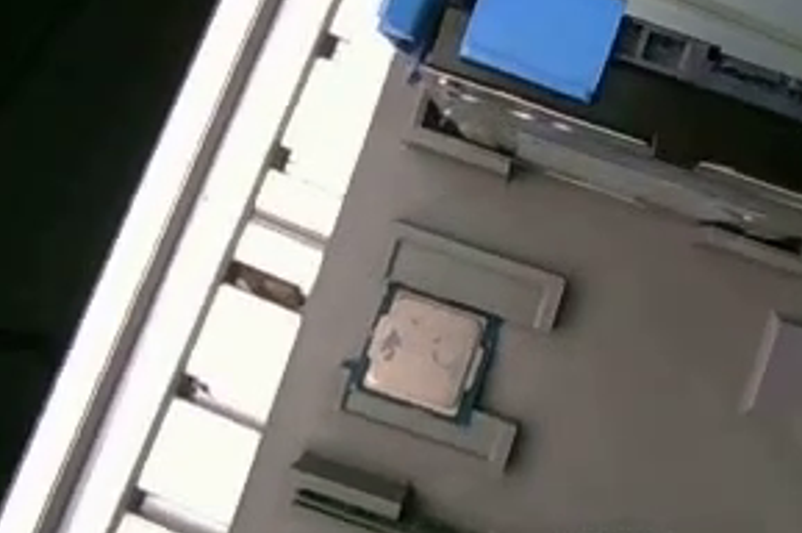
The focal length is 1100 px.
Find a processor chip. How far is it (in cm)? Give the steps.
Position in the image: (423, 356)
Endpoints: (372, 335), (479, 371)
Apparent size = √((479 − 372)² + (371 − 335)²) = 113 px
Actual size ≈ 3.5 cm
Distance = focal length × actual size / apparent size = 1100 × 3.5 / 113 = 34.1 cm
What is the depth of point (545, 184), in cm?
35.1
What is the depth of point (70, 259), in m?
1.158
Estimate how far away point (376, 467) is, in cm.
34.4
